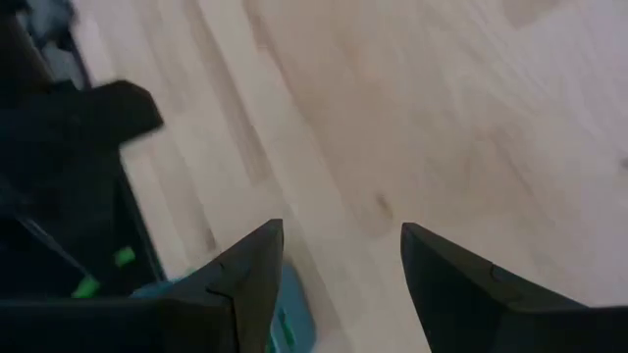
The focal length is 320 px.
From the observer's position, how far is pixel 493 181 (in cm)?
18.9

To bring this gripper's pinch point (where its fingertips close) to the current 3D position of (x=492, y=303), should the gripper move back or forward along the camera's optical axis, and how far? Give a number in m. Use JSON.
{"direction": "back", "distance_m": 0.049}

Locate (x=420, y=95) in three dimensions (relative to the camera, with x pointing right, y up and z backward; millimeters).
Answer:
(68, 53, -204)

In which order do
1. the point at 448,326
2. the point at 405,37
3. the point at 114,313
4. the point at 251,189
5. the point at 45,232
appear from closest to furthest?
the point at 114,313 → the point at 448,326 → the point at 45,232 → the point at 405,37 → the point at 251,189

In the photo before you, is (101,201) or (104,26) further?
(104,26)

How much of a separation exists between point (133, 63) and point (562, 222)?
395 mm

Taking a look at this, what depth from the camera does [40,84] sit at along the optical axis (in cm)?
14.1

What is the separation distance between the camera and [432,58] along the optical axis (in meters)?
0.198

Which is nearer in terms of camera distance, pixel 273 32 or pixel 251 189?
pixel 273 32

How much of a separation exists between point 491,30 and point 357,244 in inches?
6.32

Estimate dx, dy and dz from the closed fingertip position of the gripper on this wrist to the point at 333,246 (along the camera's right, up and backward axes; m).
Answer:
(0.004, -0.034, -0.135)

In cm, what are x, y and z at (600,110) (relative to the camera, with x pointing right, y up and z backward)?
(14.8, 3.5, -16.3)

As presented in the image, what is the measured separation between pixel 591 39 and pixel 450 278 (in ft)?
0.558

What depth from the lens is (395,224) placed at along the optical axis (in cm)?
22.0

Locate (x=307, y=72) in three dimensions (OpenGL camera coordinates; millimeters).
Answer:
(-5, 81, -240)

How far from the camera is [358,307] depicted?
0.239 meters

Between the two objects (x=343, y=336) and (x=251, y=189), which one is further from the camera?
(x=251, y=189)

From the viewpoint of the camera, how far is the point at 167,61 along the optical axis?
0.311 meters

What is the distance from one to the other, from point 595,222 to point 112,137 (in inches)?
9.16

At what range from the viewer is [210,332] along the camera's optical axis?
4.8cm

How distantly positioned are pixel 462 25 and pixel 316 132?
11.7 cm

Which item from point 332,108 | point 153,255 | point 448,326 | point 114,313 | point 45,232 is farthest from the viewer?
point 153,255

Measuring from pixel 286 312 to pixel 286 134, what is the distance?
0.437 feet

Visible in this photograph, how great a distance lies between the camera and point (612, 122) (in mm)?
161

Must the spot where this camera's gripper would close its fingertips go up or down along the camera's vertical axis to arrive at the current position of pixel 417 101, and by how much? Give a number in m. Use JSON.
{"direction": "up", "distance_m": 0.068}

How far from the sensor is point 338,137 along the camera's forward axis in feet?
0.767

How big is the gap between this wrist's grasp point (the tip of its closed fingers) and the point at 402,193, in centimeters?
11.7
